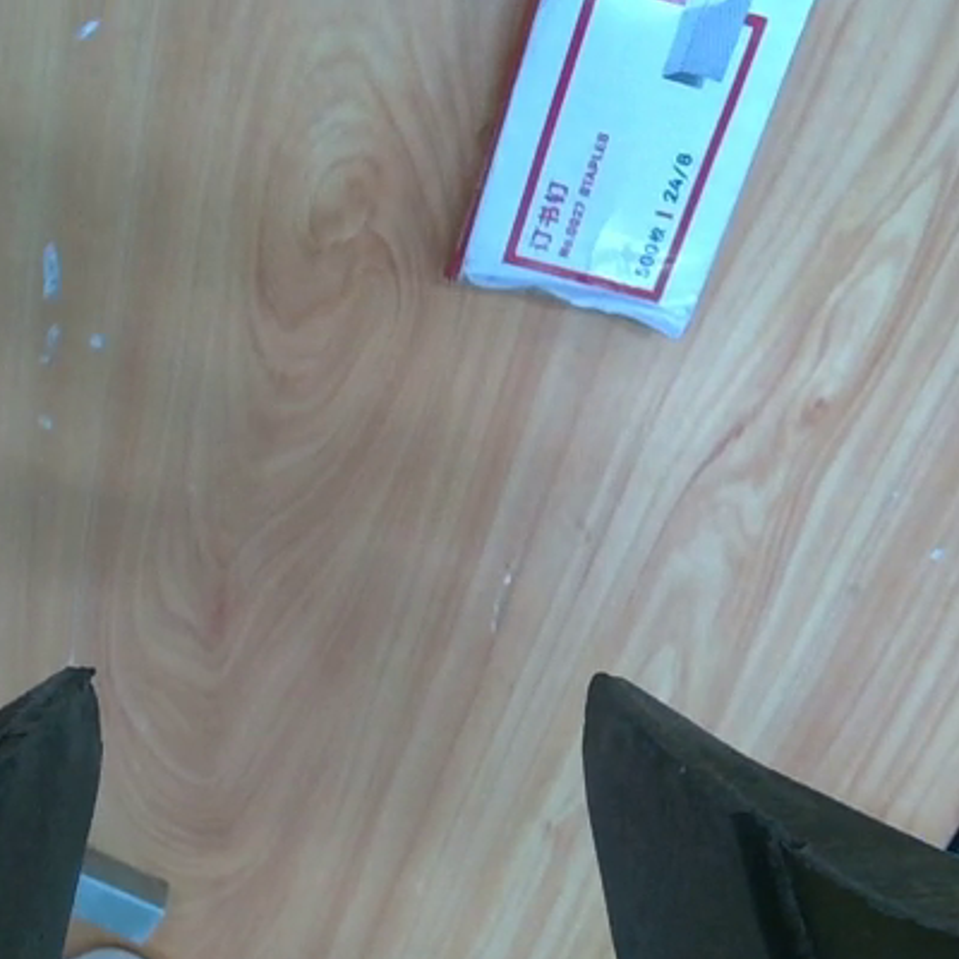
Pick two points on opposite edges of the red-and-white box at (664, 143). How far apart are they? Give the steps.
True size ≈ 3.9 cm
Edges: (512, 95), (750, 170)
Size in the image = √((750 − 512)² + (170 − 95)²) = 250 px
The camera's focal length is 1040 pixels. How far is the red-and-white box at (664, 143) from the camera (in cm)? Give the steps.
Distance from the camera = focal length × true size ÷ size in the image = 1040 × 3.9 ÷ 250 = 16.2 cm
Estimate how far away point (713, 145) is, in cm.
15.6
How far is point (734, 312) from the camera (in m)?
0.179
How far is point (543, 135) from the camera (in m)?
0.156
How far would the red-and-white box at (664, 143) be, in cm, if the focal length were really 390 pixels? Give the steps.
Distance from the camera = focal length × true size ÷ size in the image = 390 × 3.9 ÷ 250 = 6.1 cm
